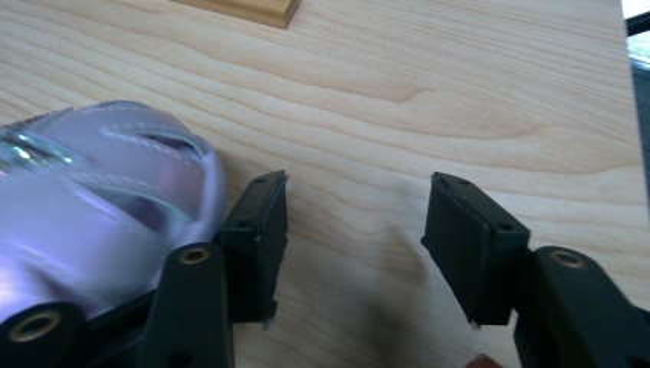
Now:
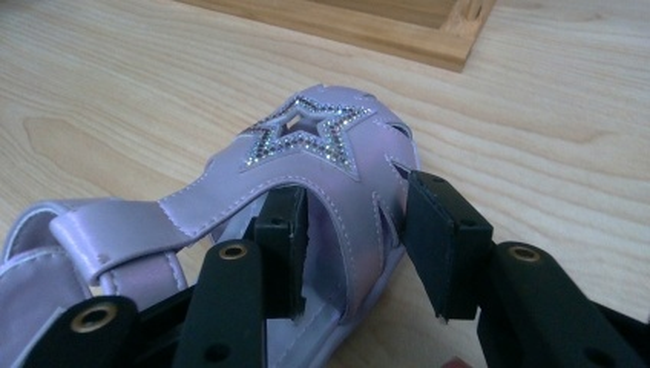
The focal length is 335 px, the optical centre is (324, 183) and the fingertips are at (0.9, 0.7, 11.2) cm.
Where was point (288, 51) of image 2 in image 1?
[79, 7]
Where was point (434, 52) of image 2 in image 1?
[253, 6]
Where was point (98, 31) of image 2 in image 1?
out of view
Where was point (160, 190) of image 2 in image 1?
out of view
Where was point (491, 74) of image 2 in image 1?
[318, 29]
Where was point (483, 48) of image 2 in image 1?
[312, 0]
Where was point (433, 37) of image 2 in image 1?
out of view
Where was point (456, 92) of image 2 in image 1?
[278, 52]
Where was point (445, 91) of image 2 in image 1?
[266, 51]
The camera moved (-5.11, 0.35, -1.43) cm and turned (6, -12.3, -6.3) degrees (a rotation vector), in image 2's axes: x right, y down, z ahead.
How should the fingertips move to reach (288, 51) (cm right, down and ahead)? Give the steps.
Match in image 1: (79, 7)
Lens distortion: small
With the camera's turn undone = (79, 7) rotated by (-6, 12.3, 6.3) degrees = (199, 48)
Parallax in x = 199 - 288 = -89 px
Pixels from centre = 199 - 324 = -125 px
Depth = (focal length * move right - pixels from centre * move ahead) / parallax = (335 * (-5.11) - (-125) * (-1.43)) / (-89) = (-1711.85 - 178.75) / (-89) = -1890.6 / (-89) = 21.2 cm
Right of the camera = (x - centre x) * depth / focal length = (288 - 324) * 21.2 / 335 = -2.3 cm
Down from the camera = (y - centre y) * depth / focal length = (51 - 183) * 21.2 / 335 = -8.4 cm
Offset = (right, down, depth) - fingertips = (-2.3, -8.4, 21.2) - (0.9, 0.7, 11.2) = (-3.2, -9.1, 10.0) cm
Would the fingertips close on that exact spot? no
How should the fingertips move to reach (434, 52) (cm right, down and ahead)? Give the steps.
Match in image 1: (253, 6)
Lens distortion: small
With the camera's turn undone = (253, 6) rotated by (-6, 12.3, 6.3) degrees = (344, 49)
Parallax in x = 344 - 434 = -90 px
Pixels from centre = 344 - 324 = 20 px
Depth = (focal length * move right - pixels from centre * move ahead) / parallax = (335 * (-5.11) - 20 * (-1.43)) / (-90) = (-1711.85 - (-28.6)) / (-90) = -1683.25 / (-90) = 18.7 cm
Right of the camera = (x - centre x) * depth / focal length = (434 - 324) * 18.7 / 335 = 6.1 cm
Down from the camera = (y - centre y) * depth / focal length = (52 - 183) * 18.7 / 335 = -7.3 cm
Offset = (right, down, depth) - fingertips = (6.1, -7.3, 18.7) - (0.9, 0.7, 11.2) = (5.2, -8.0, 7.5) cm
Would the fingertips close on that exact spot? no
